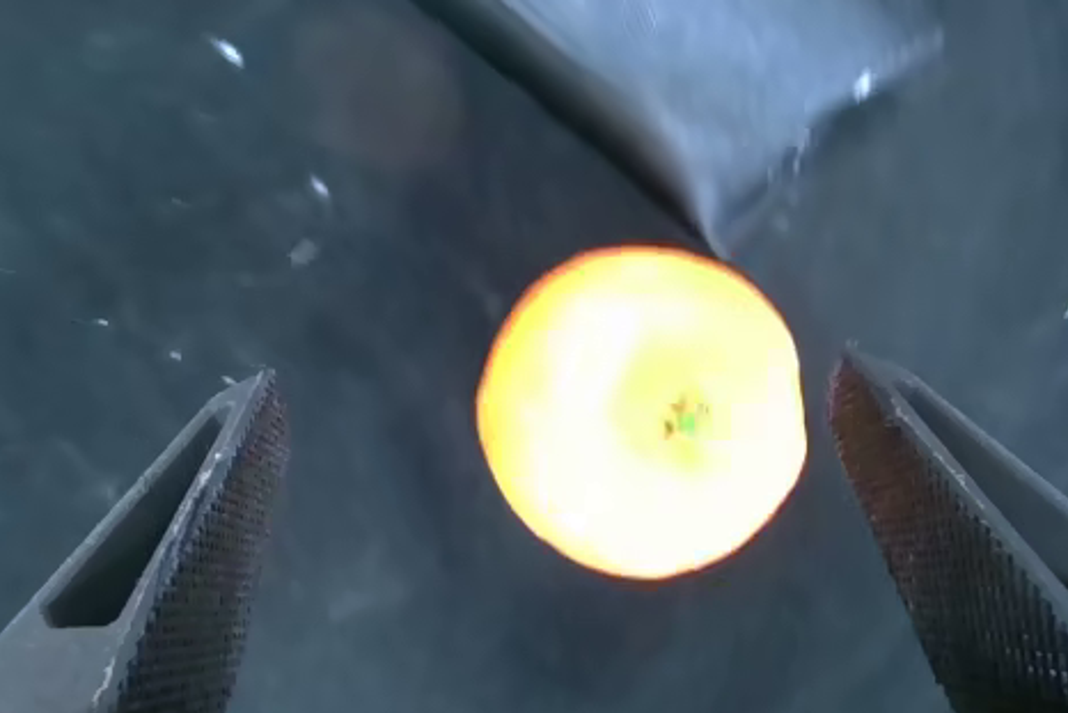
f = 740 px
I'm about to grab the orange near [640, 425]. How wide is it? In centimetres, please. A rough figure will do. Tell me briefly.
The orange near [640, 425] is roughly 7 centimetres across.
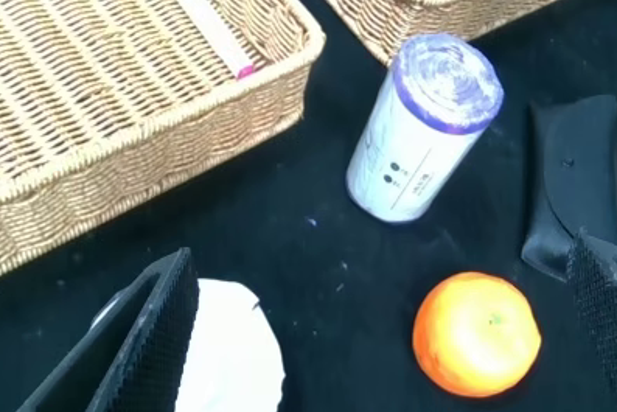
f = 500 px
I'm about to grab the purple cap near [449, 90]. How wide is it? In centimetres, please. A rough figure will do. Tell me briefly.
The purple cap near [449, 90] is roughly 6 centimetres across.
